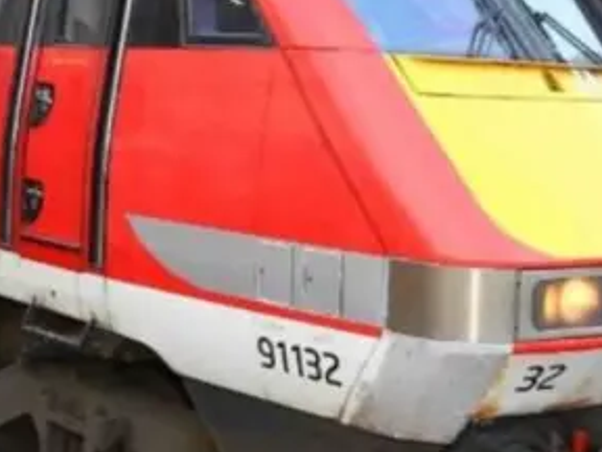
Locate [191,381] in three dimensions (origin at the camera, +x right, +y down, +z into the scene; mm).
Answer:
(-374, 530, 5341)

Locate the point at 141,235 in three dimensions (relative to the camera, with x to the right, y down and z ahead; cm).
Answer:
(-55, 3, 536)

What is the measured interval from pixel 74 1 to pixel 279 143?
1396mm

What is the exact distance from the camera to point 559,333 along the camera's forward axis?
463cm

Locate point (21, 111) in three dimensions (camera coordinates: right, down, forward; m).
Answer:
(-1.07, -0.44, 5.99)

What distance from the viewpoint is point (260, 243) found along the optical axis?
16.1 ft

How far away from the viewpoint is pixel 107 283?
5.49 m

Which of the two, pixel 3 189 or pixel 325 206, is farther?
pixel 3 189

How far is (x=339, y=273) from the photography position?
4.66 m

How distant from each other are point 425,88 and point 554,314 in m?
0.84

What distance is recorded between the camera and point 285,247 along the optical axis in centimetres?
483

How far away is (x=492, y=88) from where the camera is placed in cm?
514

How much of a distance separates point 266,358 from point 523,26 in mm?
1558

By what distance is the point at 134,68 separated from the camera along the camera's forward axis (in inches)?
217

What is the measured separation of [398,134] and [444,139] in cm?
15

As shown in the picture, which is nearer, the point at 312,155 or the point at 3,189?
the point at 312,155

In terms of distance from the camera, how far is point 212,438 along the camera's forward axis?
214 inches

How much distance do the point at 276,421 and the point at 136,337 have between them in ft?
2.13

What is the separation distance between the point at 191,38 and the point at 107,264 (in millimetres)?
847

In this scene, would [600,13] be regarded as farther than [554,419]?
Yes

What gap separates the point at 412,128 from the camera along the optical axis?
477cm
